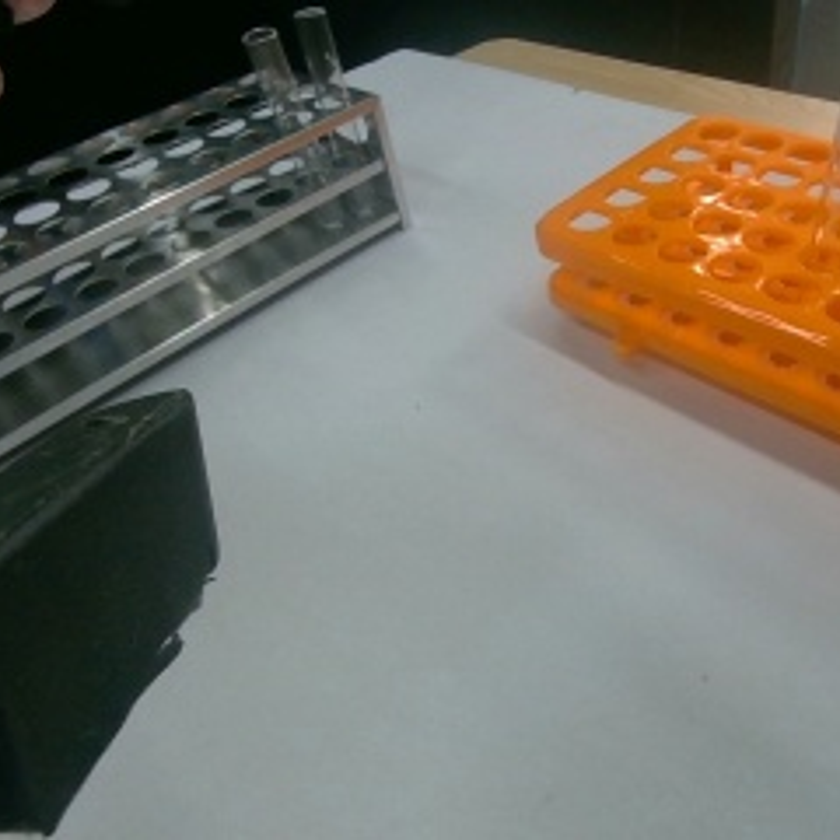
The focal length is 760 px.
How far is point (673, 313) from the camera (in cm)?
29.6
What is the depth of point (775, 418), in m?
0.281
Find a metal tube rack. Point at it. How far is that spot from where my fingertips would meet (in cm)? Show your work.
Where the fingertips would meet: at (591, 464), depth ≈ 11.2 cm
Metal tube rack: at (173, 260), depth ≈ 33.7 cm
Ahead = object depth − fingertip depth = 33.7 − 11.2 = 22.5 cm
Right of the fingertips ≈ -16.8 cm
Down from the fingertips ≈ -7.7 cm
Distance = √(ahead² + right² + down²) = √(22.5² + (-16.8)² + (-7.7)²) = 29.1 cm
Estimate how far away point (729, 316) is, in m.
0.259
